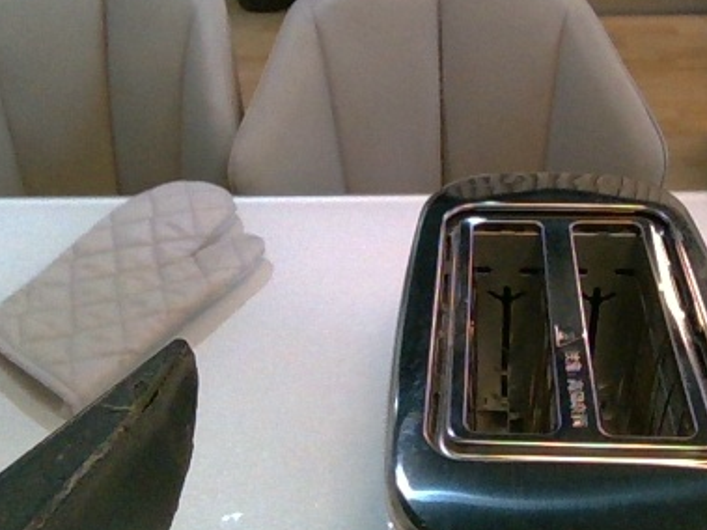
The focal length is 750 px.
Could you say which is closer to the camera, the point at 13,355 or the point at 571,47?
the point at 13,355

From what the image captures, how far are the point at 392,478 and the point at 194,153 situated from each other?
2.302 feet

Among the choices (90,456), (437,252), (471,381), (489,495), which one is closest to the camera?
(90,456)

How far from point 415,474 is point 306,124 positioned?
0.632 metres

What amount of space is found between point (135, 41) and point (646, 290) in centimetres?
78.0

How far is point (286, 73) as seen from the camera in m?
0.839

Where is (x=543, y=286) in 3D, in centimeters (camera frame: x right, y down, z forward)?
(9.5, 1.1, 36.5)

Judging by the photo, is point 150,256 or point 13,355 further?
point 150,256

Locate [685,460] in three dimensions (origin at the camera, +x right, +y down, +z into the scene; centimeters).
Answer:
(12.0, 7.1, 26.2)

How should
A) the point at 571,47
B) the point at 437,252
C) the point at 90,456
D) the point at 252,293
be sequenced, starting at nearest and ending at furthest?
the point at 90,456 → the point at 437,252 → the point at 252,293 → the point at 571,47

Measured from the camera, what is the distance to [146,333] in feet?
1.934

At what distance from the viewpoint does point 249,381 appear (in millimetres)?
579

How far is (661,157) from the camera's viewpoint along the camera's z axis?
786 millimetres

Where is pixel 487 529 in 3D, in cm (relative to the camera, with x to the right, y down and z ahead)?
(4.5, 8.8, 25.1)

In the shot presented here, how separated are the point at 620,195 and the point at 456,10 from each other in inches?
20.54

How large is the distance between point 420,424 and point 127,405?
210 millimetres

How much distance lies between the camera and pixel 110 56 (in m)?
0.979

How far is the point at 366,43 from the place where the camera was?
2.796 feet

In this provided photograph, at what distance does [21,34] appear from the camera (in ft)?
3.196

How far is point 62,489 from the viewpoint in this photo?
0.076 metres

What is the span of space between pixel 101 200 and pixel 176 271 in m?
0.206

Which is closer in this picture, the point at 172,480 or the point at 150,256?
the point at 172,480

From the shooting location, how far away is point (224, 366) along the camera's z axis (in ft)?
1.946
